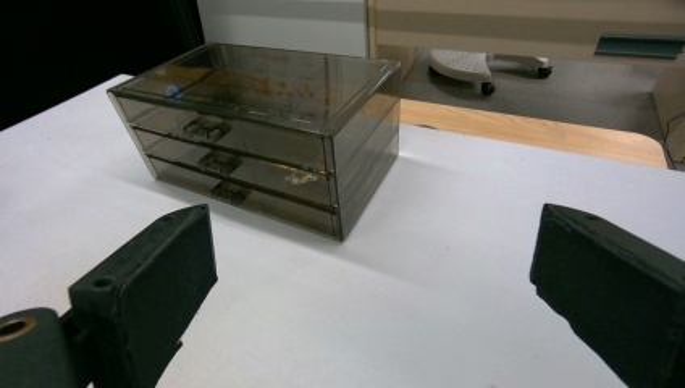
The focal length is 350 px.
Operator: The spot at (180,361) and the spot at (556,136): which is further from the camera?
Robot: the spot at (556,136)
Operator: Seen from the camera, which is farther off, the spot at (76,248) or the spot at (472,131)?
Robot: the spot at (472,131)
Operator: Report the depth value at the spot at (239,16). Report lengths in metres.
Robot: about 1.546 m
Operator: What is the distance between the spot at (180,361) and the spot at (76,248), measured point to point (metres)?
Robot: about 0.170 m
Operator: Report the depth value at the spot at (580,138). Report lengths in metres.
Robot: about 0.406 m
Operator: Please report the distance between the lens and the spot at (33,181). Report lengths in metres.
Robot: about 0.401 m
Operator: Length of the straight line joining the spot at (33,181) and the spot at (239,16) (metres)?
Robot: about 1.382 m
